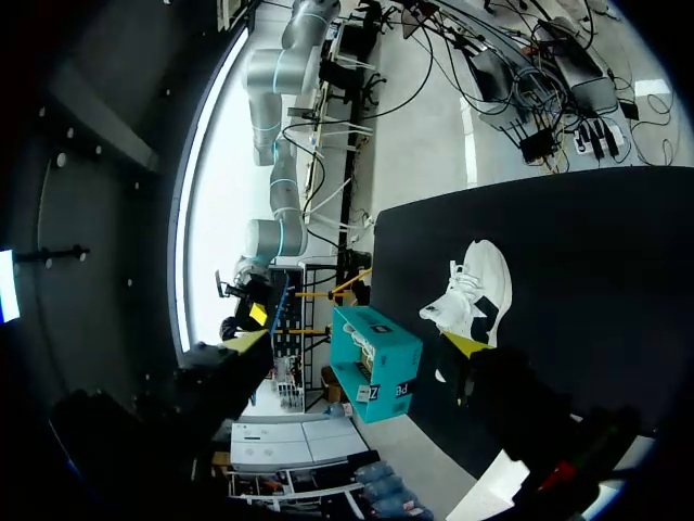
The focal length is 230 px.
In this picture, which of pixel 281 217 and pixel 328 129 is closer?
pixel 281 217

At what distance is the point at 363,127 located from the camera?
9.723ft

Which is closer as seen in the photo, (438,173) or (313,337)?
(438,173)

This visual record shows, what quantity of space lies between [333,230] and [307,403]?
287.4 cm

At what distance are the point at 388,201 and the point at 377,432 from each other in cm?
280.1

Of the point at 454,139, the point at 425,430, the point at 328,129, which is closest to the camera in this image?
the point at 425,430

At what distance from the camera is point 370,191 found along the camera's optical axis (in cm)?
287.8

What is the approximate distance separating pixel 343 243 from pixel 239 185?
1.84 metres

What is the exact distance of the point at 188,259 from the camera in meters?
2.71

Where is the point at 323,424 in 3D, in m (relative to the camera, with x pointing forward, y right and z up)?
(2.725, -0.478, -2.622)

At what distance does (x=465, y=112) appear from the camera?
1.32m

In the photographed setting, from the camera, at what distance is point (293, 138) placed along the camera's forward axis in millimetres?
3219

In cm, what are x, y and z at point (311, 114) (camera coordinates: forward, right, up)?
(291.8, -64.6, 205.9)

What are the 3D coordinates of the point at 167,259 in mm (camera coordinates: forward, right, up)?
(2270, -2486, -97)

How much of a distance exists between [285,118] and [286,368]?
396.0 cm

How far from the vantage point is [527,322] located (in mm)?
318

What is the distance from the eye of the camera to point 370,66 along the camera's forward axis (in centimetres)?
285.0

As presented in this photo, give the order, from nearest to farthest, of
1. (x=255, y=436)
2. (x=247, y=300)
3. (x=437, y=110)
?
(x=247, y=300), (x=437, y=110), (x=255, y=436)

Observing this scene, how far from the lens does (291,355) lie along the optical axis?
2.92 meters

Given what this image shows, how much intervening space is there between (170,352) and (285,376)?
190.3cm

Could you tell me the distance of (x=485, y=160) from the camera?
3.962ft

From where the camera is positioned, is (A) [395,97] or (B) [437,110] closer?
(B) [437,110]

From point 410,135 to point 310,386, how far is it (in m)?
4.04
